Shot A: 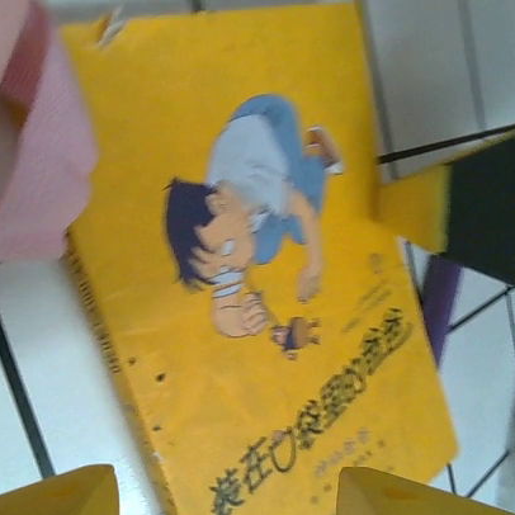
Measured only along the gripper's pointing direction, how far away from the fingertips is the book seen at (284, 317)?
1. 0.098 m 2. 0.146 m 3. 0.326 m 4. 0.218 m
1
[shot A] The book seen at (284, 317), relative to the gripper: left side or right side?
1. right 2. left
1
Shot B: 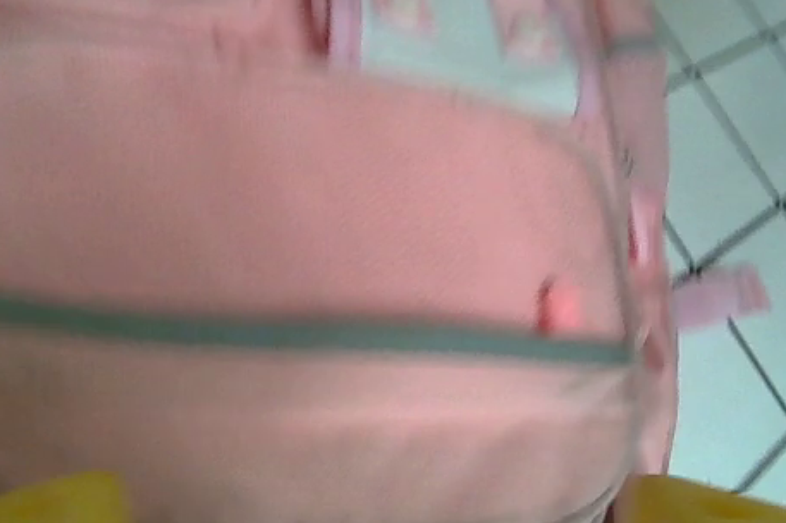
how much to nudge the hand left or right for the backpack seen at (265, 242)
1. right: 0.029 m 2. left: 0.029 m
2
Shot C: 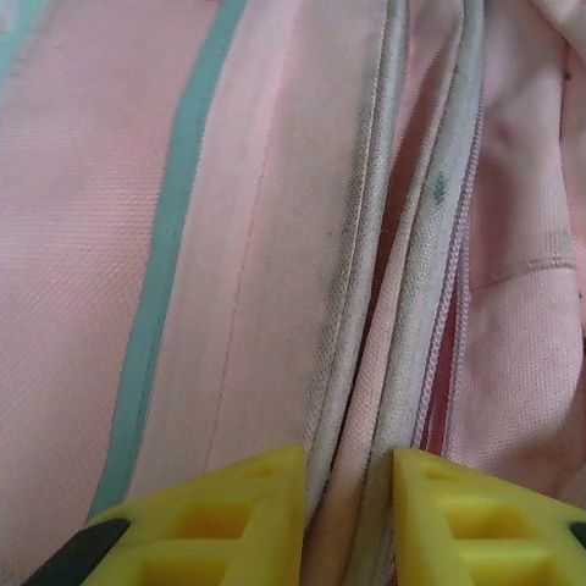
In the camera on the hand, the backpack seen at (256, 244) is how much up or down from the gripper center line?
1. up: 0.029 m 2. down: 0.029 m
1
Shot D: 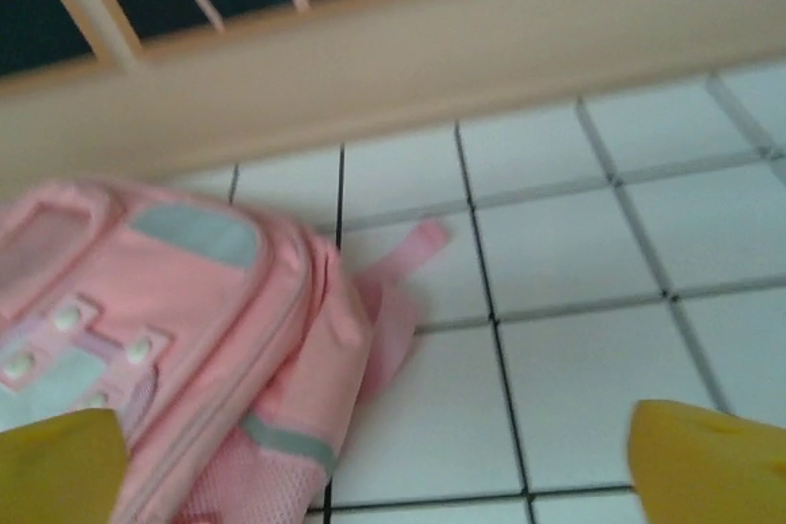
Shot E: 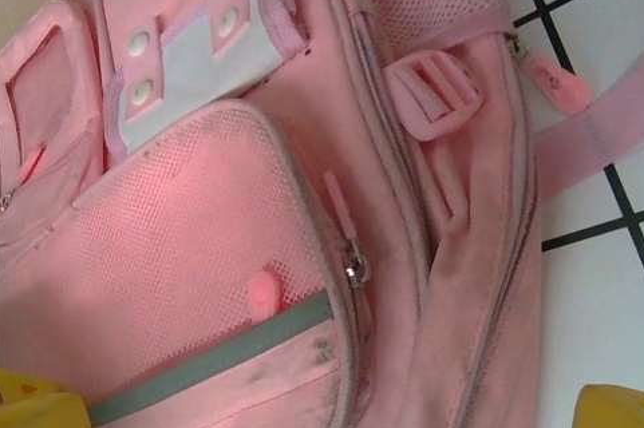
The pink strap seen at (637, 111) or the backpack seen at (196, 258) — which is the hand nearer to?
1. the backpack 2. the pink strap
1
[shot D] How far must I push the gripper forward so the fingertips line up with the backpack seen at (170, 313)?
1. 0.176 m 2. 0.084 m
1
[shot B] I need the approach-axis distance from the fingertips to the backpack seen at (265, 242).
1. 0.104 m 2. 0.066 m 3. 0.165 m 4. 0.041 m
1
